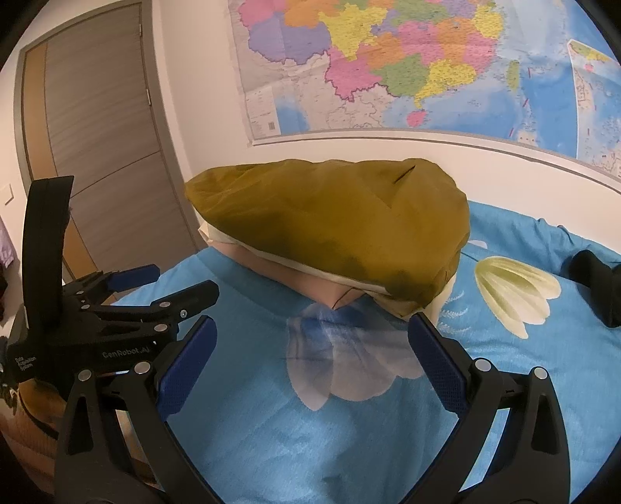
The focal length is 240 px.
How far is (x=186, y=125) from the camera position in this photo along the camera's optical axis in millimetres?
945

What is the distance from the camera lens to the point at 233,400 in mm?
180

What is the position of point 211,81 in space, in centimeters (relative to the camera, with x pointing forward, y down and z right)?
(63.4, -58.9, -34.3)

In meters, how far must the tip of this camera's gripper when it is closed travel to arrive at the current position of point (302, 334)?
0.12

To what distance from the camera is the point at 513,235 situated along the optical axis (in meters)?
0.27

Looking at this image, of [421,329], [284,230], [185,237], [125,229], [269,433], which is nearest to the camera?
[421,329]

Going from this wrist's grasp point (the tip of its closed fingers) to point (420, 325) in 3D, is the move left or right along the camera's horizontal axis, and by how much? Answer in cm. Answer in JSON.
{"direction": "right", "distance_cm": 4.8}

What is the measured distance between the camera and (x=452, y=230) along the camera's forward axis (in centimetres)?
18.7

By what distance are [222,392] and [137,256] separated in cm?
128.0

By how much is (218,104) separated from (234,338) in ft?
2.55

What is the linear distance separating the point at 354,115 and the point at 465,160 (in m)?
0.22

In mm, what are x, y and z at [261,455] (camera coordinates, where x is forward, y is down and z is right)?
(133, 158, -38)

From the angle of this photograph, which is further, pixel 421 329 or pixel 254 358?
pixel 254 358

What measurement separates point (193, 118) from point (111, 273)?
981 millimetres

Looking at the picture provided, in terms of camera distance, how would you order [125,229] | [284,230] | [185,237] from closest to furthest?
[284,230]
[125,229]
[185,237]

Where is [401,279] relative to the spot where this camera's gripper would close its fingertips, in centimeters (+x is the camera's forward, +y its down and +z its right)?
(5.0, -1.4, 7.0)

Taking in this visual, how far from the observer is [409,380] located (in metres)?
0.17

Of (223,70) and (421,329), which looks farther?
(223,70)

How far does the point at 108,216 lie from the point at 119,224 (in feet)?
0.27

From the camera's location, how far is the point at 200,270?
37.5 centimetres

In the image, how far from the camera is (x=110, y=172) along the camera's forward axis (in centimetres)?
86.8

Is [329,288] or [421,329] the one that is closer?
[421,329]

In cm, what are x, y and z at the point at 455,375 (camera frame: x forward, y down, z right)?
(6.4, 4.3, 5.0)

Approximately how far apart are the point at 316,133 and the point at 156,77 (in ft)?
3.70

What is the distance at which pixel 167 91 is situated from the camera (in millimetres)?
898

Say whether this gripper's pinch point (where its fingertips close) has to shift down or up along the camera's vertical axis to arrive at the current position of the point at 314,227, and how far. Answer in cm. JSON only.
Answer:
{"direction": "up", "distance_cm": 5.8}

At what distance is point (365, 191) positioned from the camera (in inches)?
8.49
